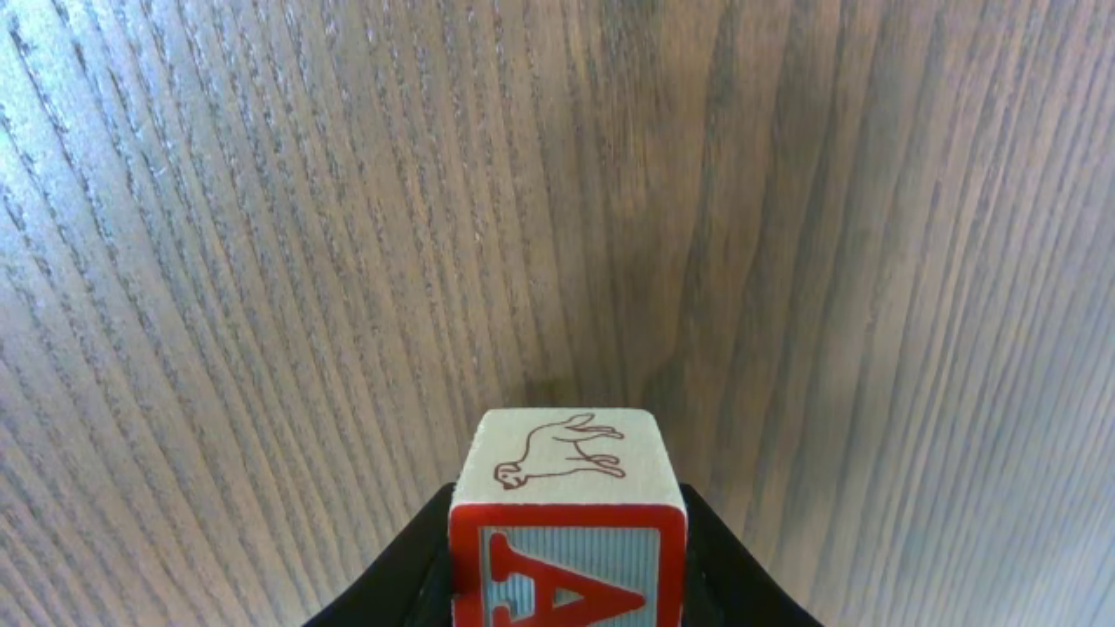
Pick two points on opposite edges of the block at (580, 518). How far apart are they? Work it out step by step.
Actual size ≈ 2.9 cm
Endpoints: (450, 518), (685, 518)
Size in the image = 685 - 450 = 235 px
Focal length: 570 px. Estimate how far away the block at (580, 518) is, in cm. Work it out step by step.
Distance from the camera = focal length × actual size / size in the image = 570 × 2.9 / 235 = 7.0 cm
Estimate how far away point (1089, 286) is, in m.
0.155
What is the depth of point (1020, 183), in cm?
13.3
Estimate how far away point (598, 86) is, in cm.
9.7
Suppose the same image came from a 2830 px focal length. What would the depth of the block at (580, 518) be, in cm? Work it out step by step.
Distance from the camera = focal length × actual size / size in the image = 2830 × 2.9 / 235 = 34.9 cm
